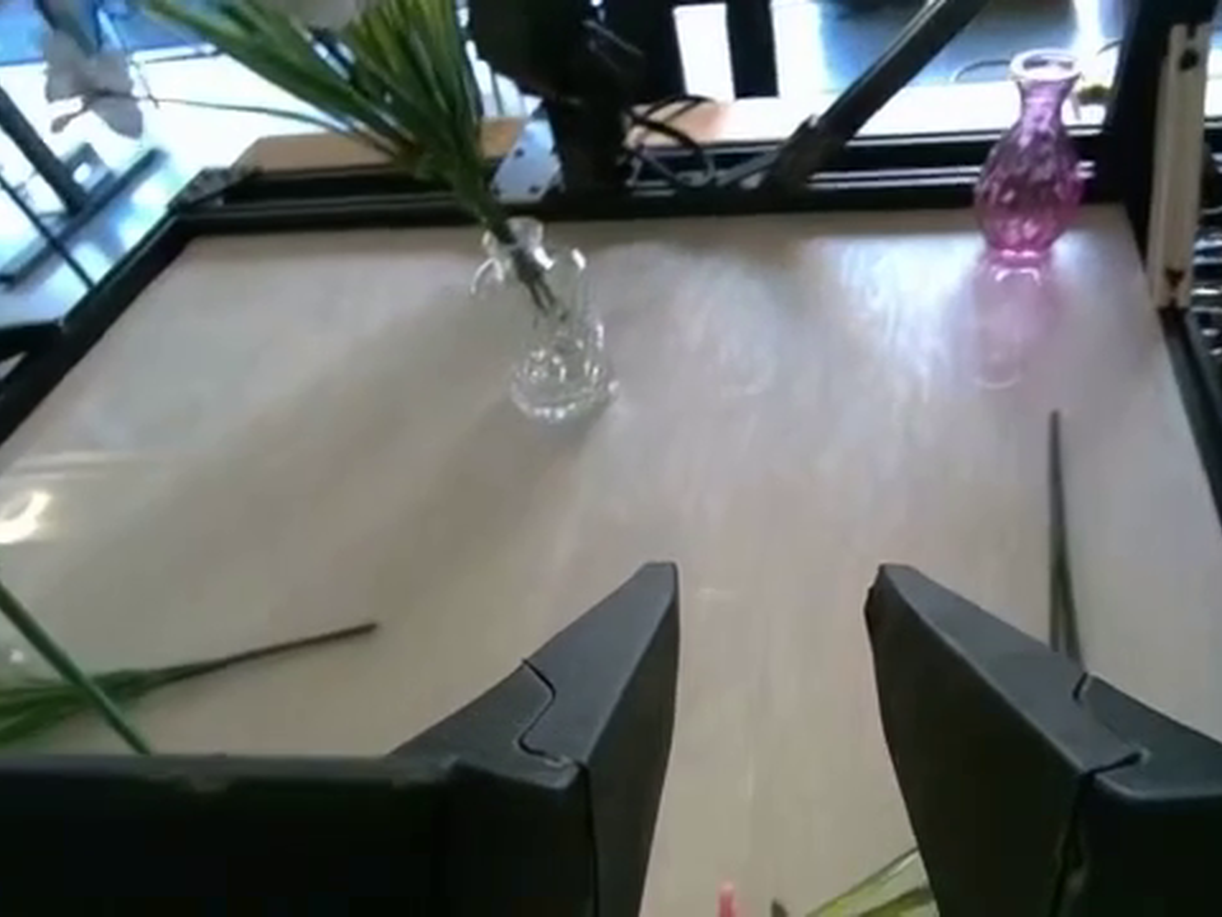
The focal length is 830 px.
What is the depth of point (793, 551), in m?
0.399
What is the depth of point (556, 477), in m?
0.454
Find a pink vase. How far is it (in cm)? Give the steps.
Pixel: (1027, 192)
Endpoints: (1028, 52), (1028, 261)
Size in the image = 261 - 52 = 209 px
True size ~ 11.9 cm
Distance = focal length * true size / size in the image = 830 * 11.9 / 209 = 47.3 cm
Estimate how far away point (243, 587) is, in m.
0.435
